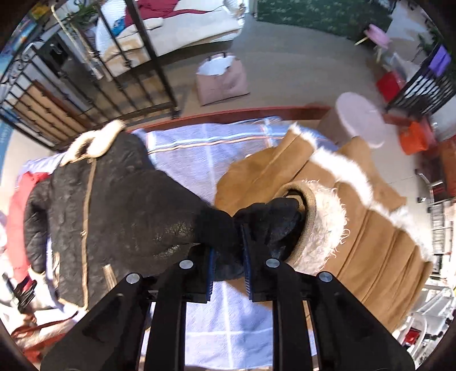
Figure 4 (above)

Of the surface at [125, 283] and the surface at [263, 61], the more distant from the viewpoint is the surface at [263, 61].
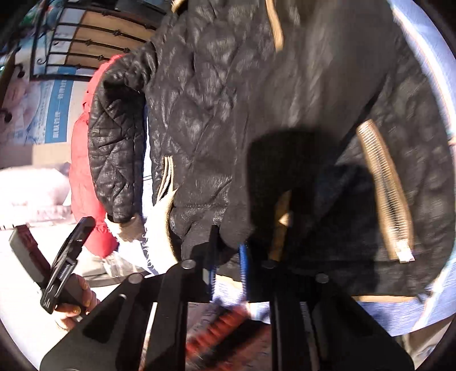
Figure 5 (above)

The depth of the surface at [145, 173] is 13.8in.
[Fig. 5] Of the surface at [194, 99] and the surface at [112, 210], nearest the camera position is the surface at [194, 99].
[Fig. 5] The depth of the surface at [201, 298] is 2.4in.
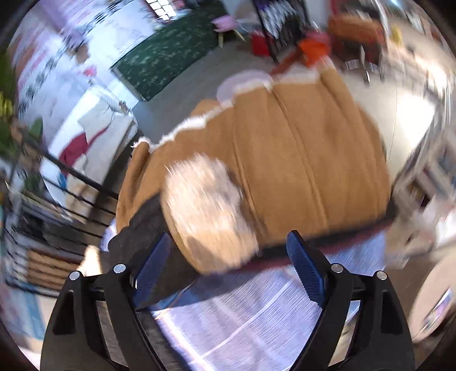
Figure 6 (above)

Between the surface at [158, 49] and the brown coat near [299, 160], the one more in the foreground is the brown coat near [299, 160].
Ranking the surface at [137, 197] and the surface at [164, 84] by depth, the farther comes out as the surface at [164, 84].
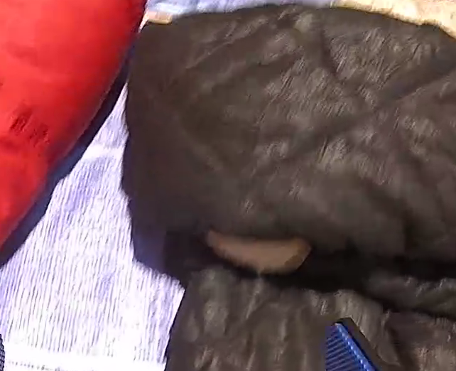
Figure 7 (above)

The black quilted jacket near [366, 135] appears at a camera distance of 7.8in.
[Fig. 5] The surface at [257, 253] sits 3.3in from the camera.
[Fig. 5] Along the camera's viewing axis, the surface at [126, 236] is 14.2in out.
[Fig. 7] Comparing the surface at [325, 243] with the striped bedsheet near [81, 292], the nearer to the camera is the surface at [325, 243].
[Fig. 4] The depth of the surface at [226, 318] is 14.0in.
